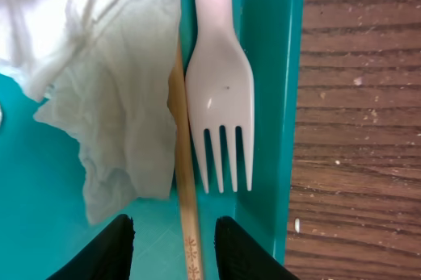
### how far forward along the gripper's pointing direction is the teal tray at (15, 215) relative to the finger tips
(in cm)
~1.6 centimetres

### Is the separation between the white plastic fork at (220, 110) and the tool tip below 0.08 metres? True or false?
True

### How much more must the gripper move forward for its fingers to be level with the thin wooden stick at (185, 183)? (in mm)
~14 millimetres

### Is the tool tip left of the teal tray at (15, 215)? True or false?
False

